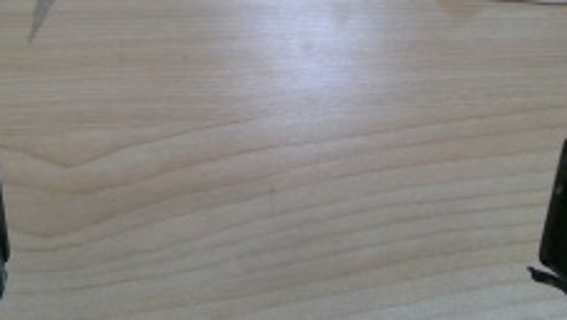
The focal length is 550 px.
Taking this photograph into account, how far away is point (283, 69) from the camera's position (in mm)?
195

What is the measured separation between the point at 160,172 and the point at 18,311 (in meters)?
0.054

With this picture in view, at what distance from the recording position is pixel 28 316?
0.124m

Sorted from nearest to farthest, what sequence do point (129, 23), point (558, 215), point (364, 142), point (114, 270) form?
point (558, 215) < point (114, 270) < point (364, 142) < point (129, 23)

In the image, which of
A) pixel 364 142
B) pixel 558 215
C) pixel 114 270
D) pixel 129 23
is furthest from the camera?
pixel 129 23

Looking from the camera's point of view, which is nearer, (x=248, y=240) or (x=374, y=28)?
(x=248, y=240)

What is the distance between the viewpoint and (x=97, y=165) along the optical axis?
157 mm

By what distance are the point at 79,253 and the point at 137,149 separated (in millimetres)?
39

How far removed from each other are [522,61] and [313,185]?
0.101 m

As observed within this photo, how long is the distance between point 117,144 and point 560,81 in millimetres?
153

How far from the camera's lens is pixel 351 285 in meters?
0.139

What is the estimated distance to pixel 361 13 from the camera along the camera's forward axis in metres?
0.223

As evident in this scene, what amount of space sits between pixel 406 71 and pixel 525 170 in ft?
0.172

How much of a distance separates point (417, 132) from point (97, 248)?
10.4 cm

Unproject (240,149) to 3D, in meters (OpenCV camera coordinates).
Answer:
(-0.013, -0.003, 0.167)

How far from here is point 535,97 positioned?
0.195m

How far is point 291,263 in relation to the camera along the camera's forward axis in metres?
0.141

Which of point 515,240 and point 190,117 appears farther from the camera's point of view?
point 190,117

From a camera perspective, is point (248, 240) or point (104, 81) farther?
point (104, 81)

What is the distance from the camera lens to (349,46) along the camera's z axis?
0.207 metres

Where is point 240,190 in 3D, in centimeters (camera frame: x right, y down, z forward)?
(-1.3, 0.9, 15.6)

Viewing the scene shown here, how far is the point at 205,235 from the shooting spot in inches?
5.68

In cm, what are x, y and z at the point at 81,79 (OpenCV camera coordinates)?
(-7.0, -2.8, 18.3)
